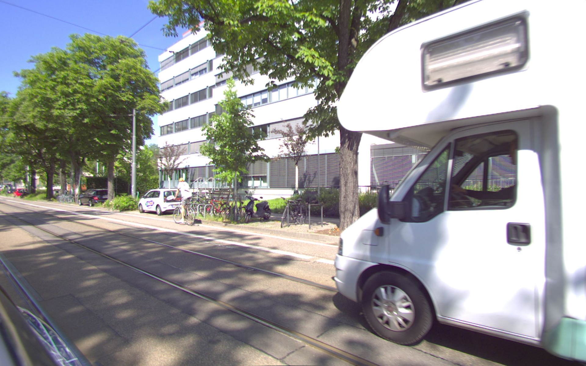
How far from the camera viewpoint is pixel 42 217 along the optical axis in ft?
50.5

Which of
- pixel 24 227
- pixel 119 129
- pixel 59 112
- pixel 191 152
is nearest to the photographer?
pixel 24 227

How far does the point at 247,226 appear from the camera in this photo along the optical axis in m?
12.2

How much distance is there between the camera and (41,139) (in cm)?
3294

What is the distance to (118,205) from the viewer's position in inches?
819

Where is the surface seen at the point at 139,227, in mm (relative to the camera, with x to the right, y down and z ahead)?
(-5835, 1746, 11892)

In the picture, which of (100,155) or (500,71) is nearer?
(500,71)

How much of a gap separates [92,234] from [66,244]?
1936 millimetres

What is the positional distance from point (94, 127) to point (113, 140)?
2.10 meters

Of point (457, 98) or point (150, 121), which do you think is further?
point (150, 121)

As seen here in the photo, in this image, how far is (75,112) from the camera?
2037 cm

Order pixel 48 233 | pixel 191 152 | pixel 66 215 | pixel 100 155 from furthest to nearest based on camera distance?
pixel 191 152 > pixel 100 155 > pixel 66 215 > pixel 48 233

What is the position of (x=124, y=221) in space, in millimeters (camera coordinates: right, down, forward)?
(-7634, 1784, 14214)

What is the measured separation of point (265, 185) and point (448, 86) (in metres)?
25.6

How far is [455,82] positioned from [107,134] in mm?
24235

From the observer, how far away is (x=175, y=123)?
41378mm

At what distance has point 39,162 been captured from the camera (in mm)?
45075

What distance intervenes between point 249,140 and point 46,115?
17.1 m

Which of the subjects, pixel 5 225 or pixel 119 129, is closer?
pixel 5 225

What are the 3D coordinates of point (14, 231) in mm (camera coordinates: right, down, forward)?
(-9370, 1632, 10414)

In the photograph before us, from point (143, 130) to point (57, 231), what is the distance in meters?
17.0

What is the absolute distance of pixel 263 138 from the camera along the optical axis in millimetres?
13805

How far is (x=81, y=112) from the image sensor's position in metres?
20.6
